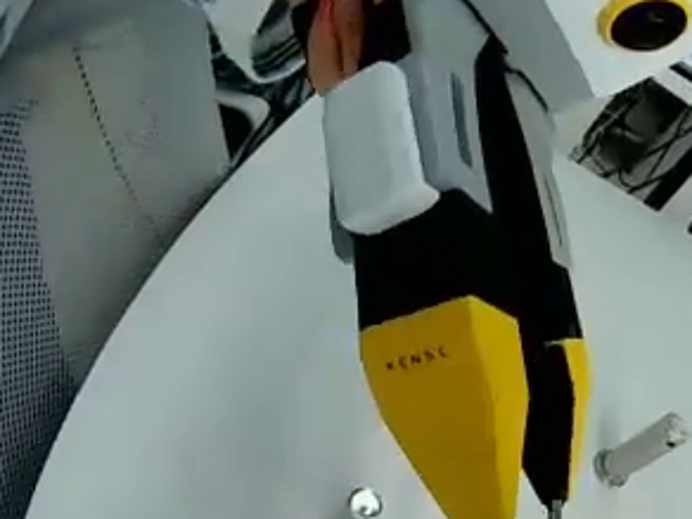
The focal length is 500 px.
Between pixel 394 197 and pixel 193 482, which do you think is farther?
pixel 193 482

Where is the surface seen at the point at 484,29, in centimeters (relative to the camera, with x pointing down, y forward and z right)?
(-6.4, 12.4, 3.1)

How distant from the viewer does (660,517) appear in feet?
0.785

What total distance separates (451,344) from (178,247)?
9.81 inches

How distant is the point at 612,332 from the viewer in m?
0.347

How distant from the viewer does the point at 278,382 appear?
0.258 metres

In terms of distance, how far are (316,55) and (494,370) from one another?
0.408 feet

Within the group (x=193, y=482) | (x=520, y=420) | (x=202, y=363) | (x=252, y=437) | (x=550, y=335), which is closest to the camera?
(x=520, y=420)

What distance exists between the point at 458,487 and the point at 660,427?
196 millimetres

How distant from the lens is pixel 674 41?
112 mm

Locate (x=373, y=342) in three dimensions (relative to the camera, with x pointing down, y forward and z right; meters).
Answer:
(0.017, 0.102, 0.006)

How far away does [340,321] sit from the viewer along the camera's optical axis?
29.5 cm

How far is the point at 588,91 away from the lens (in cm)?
14.1

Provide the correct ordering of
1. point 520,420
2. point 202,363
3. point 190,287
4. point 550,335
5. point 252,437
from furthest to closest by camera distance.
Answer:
point 190,287 > point 202,363 > point 252,437 > point 550,335 > point 520,420

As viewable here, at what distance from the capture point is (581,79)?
13.6 cm

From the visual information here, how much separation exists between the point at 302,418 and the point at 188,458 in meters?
0.063

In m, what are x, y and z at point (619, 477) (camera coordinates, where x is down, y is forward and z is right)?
(0.129, 0.245, 0.159)

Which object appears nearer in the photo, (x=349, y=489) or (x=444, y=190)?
(x=444, y=190)

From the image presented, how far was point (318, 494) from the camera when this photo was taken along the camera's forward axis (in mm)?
220

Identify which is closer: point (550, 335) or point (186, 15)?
point (550, 335)

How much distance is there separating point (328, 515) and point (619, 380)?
235 millimetres

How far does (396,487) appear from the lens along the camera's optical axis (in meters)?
0.230

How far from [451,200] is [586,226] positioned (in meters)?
0.401
